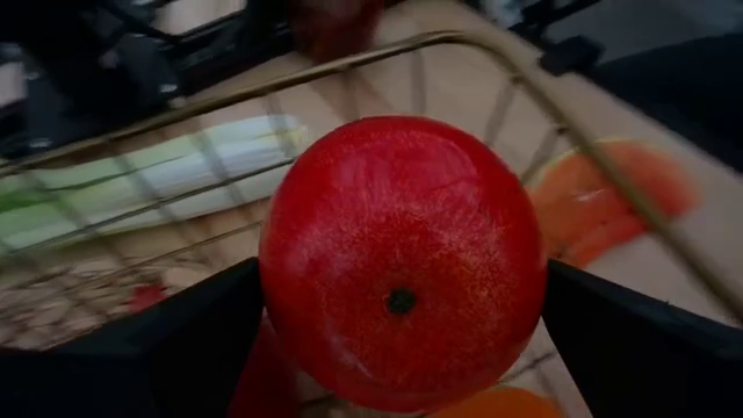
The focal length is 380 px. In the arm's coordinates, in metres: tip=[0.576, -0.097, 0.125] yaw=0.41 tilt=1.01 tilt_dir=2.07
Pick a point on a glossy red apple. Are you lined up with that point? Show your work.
Glossy red apple: pixel (399, 261)
Spot straight below the gripper: (408, 278)
Error right in the image ~ 0.000 m
Error up in the image ~ -0.013 m (as if seen from straight overhead; perspective puts the point's pixel above the landing spot)
Image right, in the arm's axes = (cos(yaw), sin(yaw)) = (cos(0.41), sin(0.41)) = (0.917, 0.399)
Image up, in the arm's axes = (-sin(yaw), cos(yaw)) = (-0.399, 0.917)
Move = error right * image right + error up * image up = 0.000 * (0.917, 0.399) + (-0.013) * (-0.399, 0.917) = (0.005, -0.012) m
Target = tip + move = (0.576, -0.097) + (0.005, -0.012) = (0.581, -0.109) m
Distance to move = sqrt(0.005**2 + (-0.012)**2) = 0.013 m
Lined up (within 0.02 m)? 0.013 < 0.02, so yes
